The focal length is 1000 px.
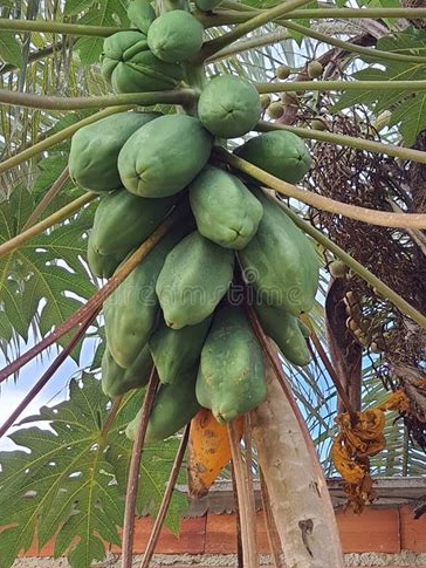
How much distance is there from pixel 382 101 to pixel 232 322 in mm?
747

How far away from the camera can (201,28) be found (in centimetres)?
124

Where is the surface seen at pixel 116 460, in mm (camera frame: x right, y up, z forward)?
(-168, -307, 1725)

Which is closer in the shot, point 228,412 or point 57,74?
point 228,412

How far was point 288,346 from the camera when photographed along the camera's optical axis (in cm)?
121

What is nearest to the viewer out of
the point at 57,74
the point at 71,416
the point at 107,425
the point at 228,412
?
the point at 228,412

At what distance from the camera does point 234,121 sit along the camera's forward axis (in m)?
1.16

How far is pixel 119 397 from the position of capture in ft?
4.31

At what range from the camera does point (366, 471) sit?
141 centimetres

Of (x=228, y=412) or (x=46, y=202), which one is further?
(x=46, y=202)

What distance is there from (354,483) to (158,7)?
713 mm

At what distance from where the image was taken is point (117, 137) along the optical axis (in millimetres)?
1183

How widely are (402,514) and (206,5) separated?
43.0 inches

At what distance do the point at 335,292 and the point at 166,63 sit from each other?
84cm

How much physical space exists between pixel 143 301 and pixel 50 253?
612 mm

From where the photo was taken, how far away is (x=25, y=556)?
211 cm

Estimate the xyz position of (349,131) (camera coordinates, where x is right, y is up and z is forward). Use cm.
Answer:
(27, 30, 196)

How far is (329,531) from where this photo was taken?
104 cm

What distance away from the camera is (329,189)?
1.89 meters

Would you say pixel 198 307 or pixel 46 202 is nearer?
pixel 198 307

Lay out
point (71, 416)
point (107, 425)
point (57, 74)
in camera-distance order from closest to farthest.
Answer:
point (107, 425) → point (71, 416) → point (57, 74)

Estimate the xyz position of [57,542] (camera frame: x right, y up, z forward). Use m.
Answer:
(-0.27, -0.46, 1.76)

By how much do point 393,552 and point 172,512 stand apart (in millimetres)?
451
